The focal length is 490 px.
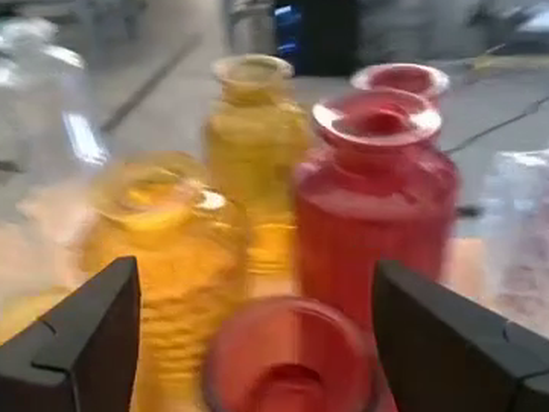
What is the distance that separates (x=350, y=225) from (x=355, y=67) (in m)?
2.768

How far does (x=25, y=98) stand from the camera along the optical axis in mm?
250

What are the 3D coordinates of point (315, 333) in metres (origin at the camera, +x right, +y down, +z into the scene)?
(0.011, 0.035, 0.135)

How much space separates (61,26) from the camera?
342.6cm

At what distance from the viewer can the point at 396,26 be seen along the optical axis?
3215 mm

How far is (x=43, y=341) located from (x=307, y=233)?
0.102 meters

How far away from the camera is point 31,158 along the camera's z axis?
272 mm

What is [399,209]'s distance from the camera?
0.145 metres

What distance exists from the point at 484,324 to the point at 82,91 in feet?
0.839

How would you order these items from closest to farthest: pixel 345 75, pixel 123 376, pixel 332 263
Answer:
pixel 123 376
pixel 332 263
pixel 345 75

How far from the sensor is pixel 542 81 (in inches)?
100.67

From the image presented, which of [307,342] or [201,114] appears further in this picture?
[201,114]

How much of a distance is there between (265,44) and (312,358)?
3.144 metres

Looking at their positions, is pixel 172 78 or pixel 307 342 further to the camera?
pixel 172 78

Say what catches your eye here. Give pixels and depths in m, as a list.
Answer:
- red vase (286, 386): 0.134 m

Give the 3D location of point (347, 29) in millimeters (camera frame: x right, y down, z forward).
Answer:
(379, -939, 2663)

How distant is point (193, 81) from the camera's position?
9.026 ft

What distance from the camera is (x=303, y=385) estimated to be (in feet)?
0.441
